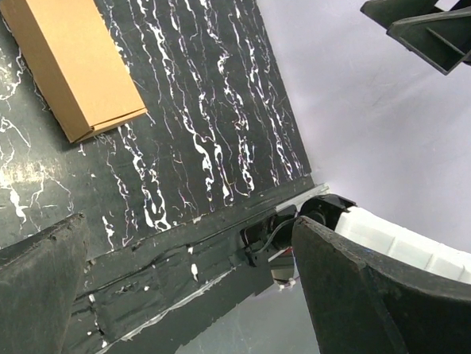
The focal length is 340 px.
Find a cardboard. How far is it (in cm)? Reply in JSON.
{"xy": [52, 16], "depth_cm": 38.4}
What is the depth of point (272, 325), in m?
0.606
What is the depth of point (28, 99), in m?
0.396
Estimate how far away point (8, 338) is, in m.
0.085
